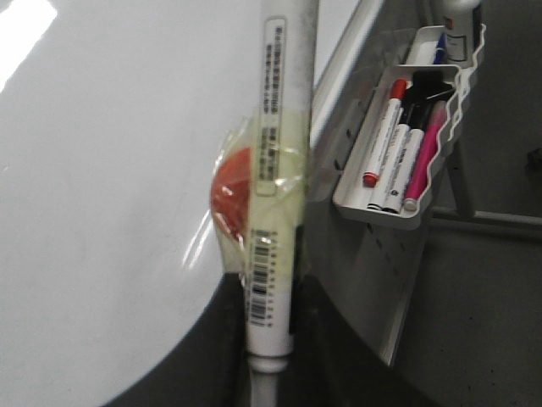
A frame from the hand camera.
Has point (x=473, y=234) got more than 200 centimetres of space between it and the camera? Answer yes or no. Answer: No
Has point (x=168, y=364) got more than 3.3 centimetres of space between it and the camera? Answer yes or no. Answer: Yes
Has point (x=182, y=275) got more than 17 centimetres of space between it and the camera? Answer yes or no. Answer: Yes
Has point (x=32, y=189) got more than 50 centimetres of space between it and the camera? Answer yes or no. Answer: No
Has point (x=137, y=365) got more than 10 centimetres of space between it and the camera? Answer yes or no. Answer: Yes
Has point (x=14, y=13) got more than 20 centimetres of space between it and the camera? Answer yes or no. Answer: Yes
